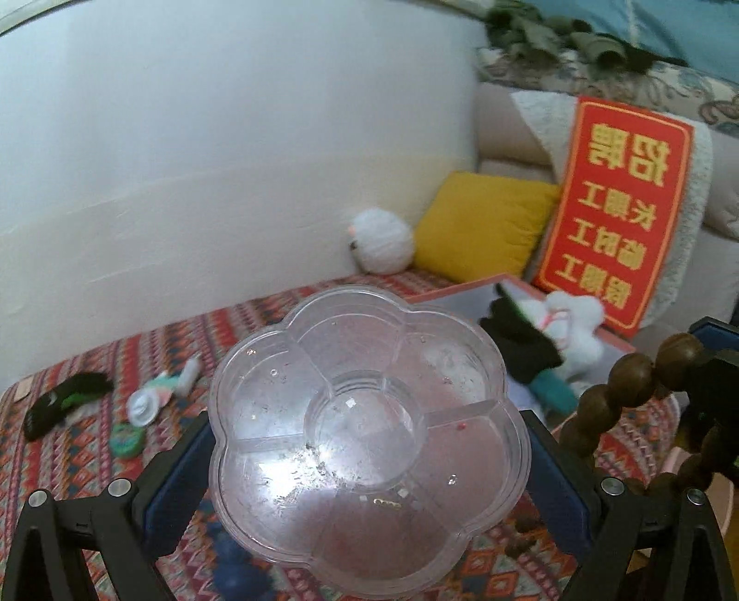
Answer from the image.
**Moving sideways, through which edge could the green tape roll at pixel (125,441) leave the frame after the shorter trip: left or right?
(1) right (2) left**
(2)

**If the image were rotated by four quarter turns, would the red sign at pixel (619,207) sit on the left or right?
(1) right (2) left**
(1)

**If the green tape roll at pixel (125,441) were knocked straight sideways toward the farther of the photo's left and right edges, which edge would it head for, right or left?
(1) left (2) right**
(2)

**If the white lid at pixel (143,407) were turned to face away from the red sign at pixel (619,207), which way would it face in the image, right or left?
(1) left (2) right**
(1)

